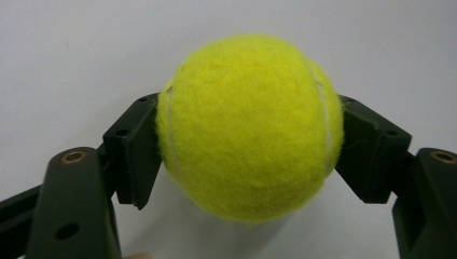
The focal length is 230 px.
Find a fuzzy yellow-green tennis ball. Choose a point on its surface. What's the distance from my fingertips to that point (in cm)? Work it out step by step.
Where the fingertips would meet: at (238, 119), depth ≈ 10.8 cm
Fuzzy yellow-green tennis ball: at (249, 119), depth ≈ 7.1 cm
Forward = object depth − fingertip depth = 7.1 − 10.8 = -3.7 cm
Right of the fingertips ≈ 0.2 cm
Down from the fingertips ≈ 0.1 cm
Straight-line distance = √(forward² + right² + down²) = √((-3.7)² + 0.2² + 0.1²) = 3.7 cm
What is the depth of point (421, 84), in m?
0.160
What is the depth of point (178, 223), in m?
0.112
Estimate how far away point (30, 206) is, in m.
0.067
